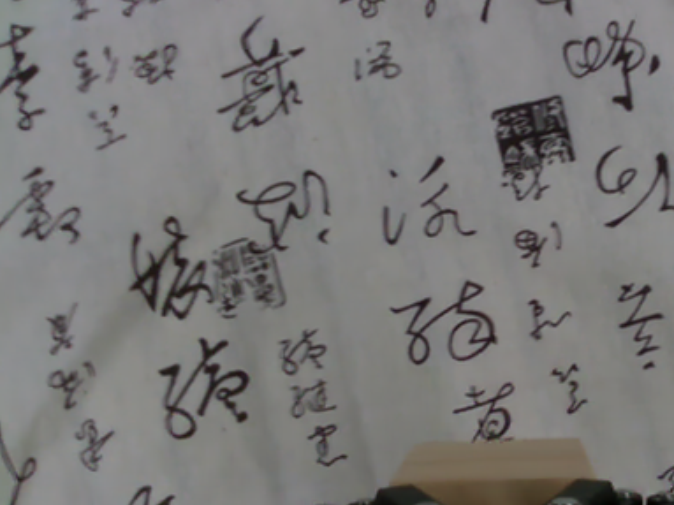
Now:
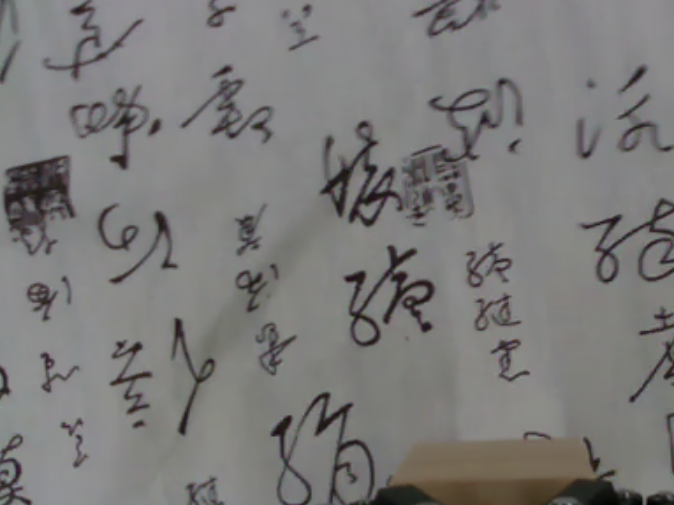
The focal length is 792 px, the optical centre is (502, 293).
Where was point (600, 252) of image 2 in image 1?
[411, 335]
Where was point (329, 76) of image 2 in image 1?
[137, 175]
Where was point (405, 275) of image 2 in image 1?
[218, 367]
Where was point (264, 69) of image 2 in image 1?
[74, 169]
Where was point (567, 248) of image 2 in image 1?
[379, 333]
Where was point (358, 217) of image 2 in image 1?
[170, 310]
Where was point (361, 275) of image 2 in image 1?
[176, 368]
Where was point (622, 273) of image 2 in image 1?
[433, 354]
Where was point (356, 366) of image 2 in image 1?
[174, 460]
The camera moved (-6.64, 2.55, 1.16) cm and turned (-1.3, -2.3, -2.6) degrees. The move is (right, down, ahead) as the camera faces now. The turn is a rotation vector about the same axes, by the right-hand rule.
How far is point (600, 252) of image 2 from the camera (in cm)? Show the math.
Same point in image 1: (411, 335)
Lens distortion: small
With the camera's turn undone = (411, 335) rotated by (1.3, 2.3, 2.6) degrees = (442, 313)
Disparity in x = 442 - 600 = -158 px
Pixels from centre = 442 - 502 = -60 px
Depth = (focal length * move right - pixels from centre * move ahead) / disparity = (792 * (-6.64) - (-60) * 1.16) / (-158) = (-5258.88 - (-69.6)) / (-158) = -5189.28 / (-158) = 32.8 cm
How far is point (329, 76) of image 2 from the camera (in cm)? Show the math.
Same point in image 1: (137, 175)
Lens distortion: small
With the camera's turn undone = (137, 175) rotated by (1.3, 2.3, 2.6) degrees = (180, 143)
Disparity in x = 180 - 329 = -149 px
Pixels from centre = 180 - 502 = -322 px
Depth = (focal length * move right - pixels from centre * move ahead) / disparity = (792 * (-6.64) - (-322) * 1.16) / (-149) = (-5258.88 - (-373.52)) / (-149) = -4885.36 / (-149) = 32.8 cm
